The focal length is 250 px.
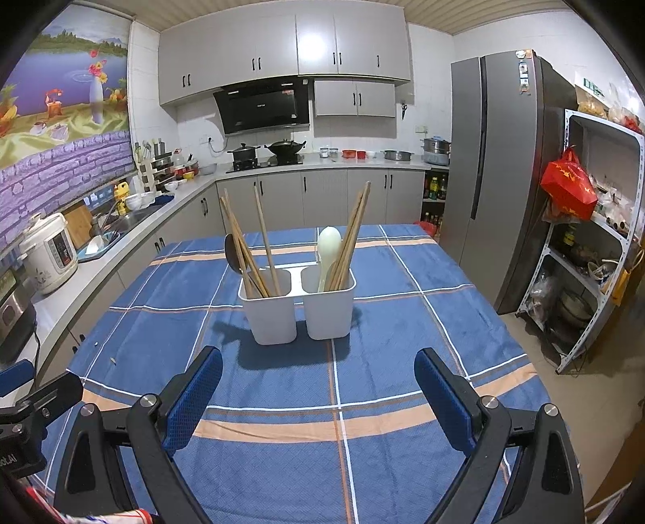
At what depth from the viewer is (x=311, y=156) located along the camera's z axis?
242.4 cm

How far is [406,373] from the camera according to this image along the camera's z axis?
308mm

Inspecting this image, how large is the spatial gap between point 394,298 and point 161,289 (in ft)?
1.663

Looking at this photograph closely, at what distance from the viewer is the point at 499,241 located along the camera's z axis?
126.7 centimetres

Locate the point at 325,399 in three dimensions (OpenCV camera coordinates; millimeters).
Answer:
(8, 151, 285)

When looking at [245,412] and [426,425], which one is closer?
[426,425]

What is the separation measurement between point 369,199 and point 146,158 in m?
2.124

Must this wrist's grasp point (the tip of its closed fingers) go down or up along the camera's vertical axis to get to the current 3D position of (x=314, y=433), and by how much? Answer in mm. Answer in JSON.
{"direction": "down", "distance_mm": 142}

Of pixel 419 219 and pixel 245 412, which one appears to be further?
pixel 419 219

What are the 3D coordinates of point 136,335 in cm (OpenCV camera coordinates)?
(-34.5, 10.8, 36.9)

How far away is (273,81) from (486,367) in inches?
99.58

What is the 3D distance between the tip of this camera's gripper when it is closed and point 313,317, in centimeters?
20.9

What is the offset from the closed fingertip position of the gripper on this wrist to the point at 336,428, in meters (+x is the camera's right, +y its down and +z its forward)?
(0.019, 0.137, 0.122)

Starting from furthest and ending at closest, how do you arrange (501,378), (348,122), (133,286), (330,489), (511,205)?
(348,122)
(511,205)
(133,286)
(501,378)
(330,489)

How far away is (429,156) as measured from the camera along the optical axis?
7.087 ft

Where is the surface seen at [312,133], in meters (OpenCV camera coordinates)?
(-0.065, -1.555, 2.327)

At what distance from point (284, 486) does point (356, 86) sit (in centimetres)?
265.2

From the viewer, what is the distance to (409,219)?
7.769 feet

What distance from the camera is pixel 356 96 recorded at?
1886 millimetres

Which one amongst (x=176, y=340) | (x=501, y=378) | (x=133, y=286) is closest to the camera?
(x=501, y=378)

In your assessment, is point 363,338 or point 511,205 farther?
point 511,205

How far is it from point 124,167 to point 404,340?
2.105 m

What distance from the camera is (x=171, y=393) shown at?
2.90 inches

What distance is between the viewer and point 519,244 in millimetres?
1108

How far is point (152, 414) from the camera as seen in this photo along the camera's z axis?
0.198ft

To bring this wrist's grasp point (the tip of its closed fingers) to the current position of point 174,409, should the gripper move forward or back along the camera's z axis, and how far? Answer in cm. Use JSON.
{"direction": "back", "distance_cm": 6.2}

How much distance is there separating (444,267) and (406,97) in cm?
264.1
